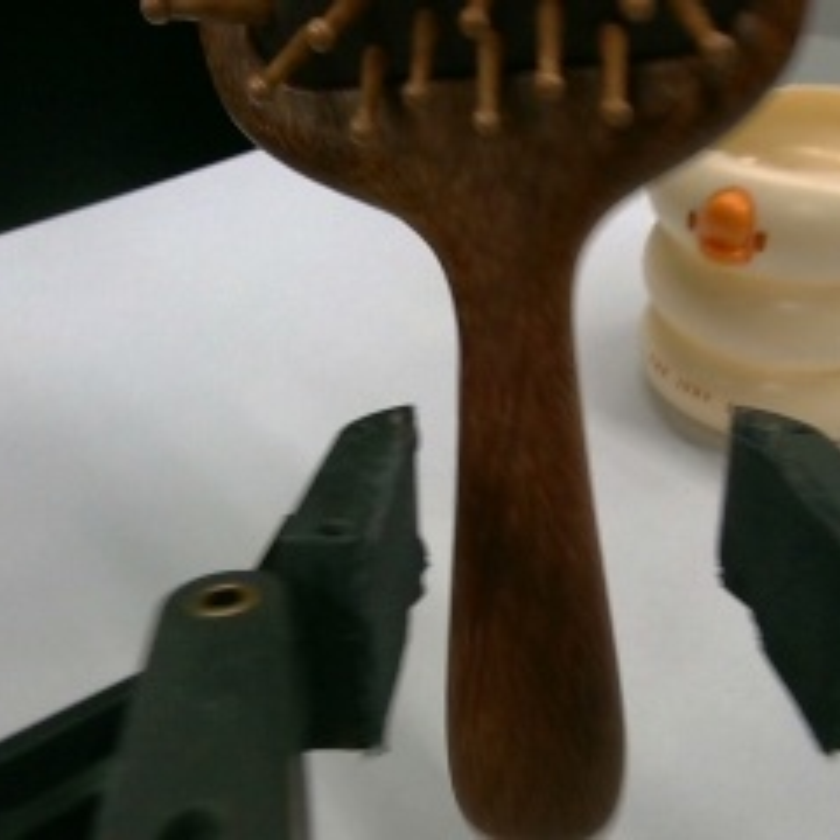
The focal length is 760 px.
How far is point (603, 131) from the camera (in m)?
0.083
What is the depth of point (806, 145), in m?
0.268
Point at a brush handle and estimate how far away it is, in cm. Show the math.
Position in the image: (537, 687)
Endpoints: (455, 539), (595, 538)
Span in pixels = √((595 - 455)² + (539 - 538)²) = 140 px
Real span ≈ 1.7 cm
Depth = focal length · real span / span in pixels = 760 · 1.7 / 140 = 9.2 cm
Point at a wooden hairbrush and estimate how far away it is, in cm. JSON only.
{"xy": [484, 113], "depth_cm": 8.0}
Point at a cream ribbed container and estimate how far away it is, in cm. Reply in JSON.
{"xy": [820, 211], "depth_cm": 21.2}
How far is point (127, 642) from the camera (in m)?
0.225
